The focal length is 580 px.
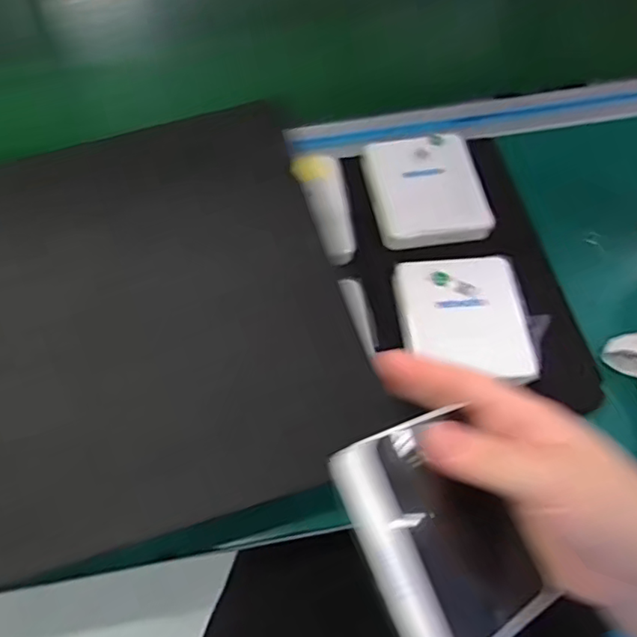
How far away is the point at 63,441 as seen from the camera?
0.40 metres

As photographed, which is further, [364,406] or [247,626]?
[247,626]

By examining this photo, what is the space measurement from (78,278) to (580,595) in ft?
1.20

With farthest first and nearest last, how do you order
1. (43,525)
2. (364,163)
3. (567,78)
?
1. (567,78)
2. (364,163)
3. (43,525)

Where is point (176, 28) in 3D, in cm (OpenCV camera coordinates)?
(-45.7, -92.4, 178.7)

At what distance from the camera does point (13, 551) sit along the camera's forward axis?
363 mm

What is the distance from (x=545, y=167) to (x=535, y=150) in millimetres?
22

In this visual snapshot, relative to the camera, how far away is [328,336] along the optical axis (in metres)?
0.32

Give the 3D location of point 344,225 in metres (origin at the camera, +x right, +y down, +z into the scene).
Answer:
(0.019, -0.073, 0.452)

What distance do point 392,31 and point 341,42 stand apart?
7.30 inches

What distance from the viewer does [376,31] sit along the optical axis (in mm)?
1477

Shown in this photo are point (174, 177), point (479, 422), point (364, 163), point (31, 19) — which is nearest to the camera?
point (479, 422)

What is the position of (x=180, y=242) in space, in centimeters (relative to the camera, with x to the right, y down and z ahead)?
(-10.7, -5.9, 43.5)

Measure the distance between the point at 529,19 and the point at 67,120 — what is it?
843 millimetres

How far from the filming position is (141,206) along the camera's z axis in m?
0.43

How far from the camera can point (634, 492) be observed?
26.8cm

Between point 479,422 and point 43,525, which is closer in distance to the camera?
point 479,422

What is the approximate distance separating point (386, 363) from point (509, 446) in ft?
0.26

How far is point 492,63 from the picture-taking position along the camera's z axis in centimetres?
123.4

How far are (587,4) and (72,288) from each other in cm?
91.8

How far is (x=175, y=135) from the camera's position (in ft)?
1.36

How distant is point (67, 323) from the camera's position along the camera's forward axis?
1.362 feet

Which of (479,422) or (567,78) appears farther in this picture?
(567,78)
